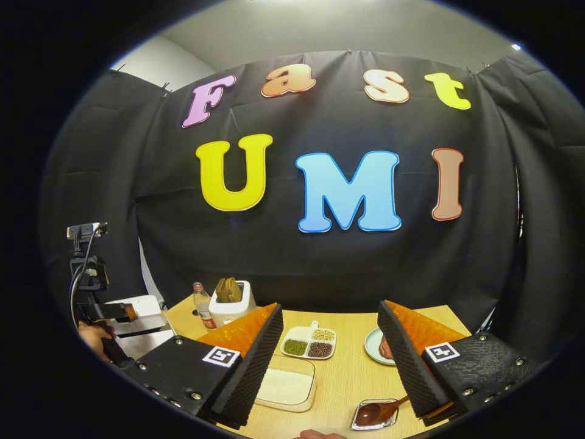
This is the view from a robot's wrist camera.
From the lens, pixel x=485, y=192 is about 0.466 m away.
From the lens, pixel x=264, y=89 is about 0.665 m away.
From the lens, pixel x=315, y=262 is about 0.676 m away.
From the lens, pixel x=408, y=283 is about 0.609 m away.
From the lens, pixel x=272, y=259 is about 0.708 m away.
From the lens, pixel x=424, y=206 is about 0.572 m away.
